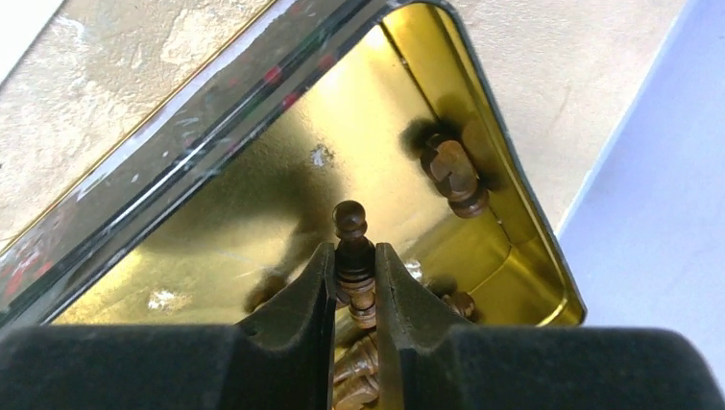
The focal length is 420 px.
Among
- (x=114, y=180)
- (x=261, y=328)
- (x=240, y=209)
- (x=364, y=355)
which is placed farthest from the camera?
(x=364, y=355)

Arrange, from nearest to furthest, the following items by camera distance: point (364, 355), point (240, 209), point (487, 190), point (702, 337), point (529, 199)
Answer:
point (529, 199)
point (240, 209)
point (487, 190)
point (364, 355)
point (702, 337)

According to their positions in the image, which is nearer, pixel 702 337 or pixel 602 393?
pixel 602 393

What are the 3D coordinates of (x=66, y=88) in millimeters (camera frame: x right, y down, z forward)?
(-79, -31, 109)

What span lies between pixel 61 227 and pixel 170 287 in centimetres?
5.3

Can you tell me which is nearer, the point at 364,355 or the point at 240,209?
the point at 240,209

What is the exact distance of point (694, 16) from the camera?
0.226 metres

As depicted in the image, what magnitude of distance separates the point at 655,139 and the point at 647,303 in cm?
9.8

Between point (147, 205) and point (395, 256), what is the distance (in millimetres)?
70

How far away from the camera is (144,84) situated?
116mm

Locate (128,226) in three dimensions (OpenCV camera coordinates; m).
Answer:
(-0.048, 0.004, 0.084)

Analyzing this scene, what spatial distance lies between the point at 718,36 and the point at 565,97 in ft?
0.370

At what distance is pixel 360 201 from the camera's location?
16.8 cm

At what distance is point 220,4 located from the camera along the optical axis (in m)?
0.114

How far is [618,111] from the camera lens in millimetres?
205

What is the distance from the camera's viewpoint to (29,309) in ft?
0.282

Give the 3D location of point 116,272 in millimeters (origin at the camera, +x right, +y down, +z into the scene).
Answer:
(-83, 23, 140)

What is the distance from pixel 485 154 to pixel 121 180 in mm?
110

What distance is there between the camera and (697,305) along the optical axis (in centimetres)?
22.5

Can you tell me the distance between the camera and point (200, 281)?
0.155m

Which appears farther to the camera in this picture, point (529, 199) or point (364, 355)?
point (364, 355)

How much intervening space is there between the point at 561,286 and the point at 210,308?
148 mm

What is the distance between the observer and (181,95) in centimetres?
11.8
